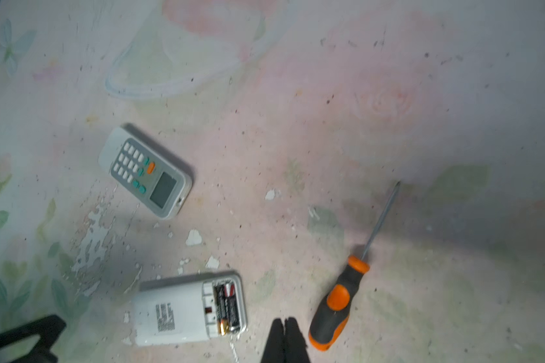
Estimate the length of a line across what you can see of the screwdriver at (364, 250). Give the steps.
Actual size ≈ 15.5 cm
Edges: (316, 348), (399, 181)
Size in the image = √((399 - 316)² + (348 - 181)²) = 186 px
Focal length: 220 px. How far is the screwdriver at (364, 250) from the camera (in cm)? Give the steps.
Distance from the camera = focal length × actual size / size in the image = 220 × 15.5 / 186 = 18.3 cm
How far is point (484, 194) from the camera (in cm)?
18.4
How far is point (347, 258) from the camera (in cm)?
20.7
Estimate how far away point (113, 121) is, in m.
0.299
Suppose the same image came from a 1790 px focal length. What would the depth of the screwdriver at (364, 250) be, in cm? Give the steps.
Distance from the camera = focal length × actual size / size in the image = 1790 × 15.5 / 186 = 149.2 cm
